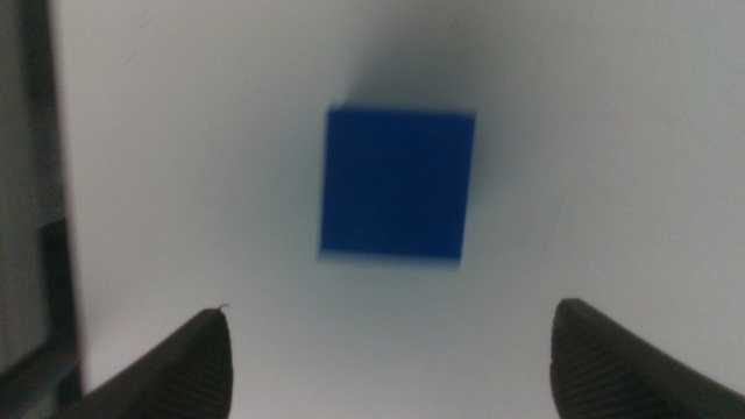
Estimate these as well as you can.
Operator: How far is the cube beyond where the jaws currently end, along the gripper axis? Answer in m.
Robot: About 0.062 metres along the axis.
